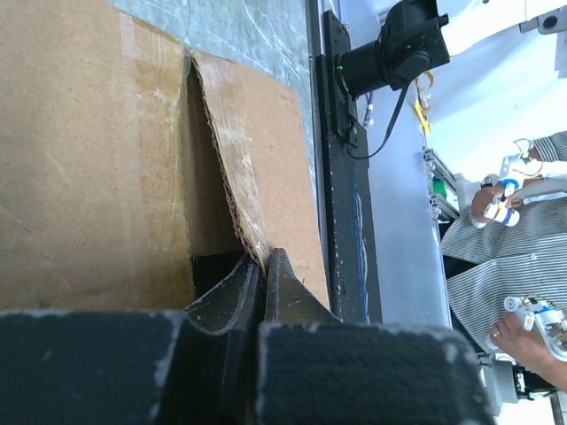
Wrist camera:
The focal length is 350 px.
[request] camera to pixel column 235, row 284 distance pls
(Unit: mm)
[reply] about 100 mm
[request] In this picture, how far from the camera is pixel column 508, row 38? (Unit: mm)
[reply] about 1003 mm
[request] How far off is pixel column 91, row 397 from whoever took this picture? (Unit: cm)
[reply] about 3.0 cm
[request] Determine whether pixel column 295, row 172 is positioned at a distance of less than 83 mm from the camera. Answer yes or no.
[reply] no
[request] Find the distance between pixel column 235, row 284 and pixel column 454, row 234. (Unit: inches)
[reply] about 40.9 in
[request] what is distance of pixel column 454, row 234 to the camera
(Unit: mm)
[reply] about 1002 mm
